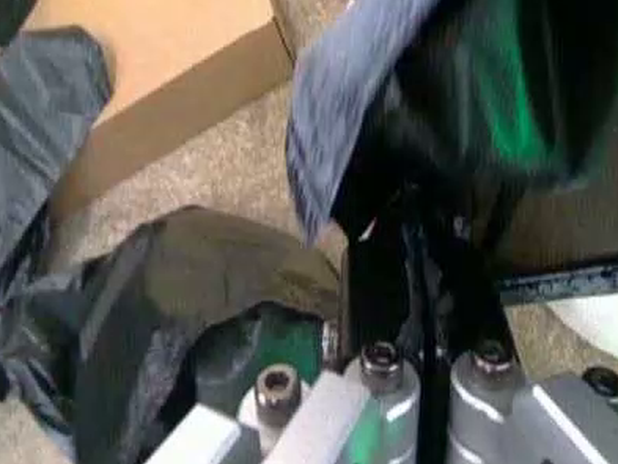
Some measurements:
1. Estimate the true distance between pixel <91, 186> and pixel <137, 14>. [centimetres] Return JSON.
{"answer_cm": 11.0}
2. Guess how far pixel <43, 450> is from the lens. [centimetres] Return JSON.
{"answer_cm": 38.3}
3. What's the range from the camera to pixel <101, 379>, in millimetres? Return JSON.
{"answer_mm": 229}
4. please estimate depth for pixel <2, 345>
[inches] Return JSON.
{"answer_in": 11.2}
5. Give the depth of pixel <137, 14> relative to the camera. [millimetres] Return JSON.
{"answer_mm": 412}
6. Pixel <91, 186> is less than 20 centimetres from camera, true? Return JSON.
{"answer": false}
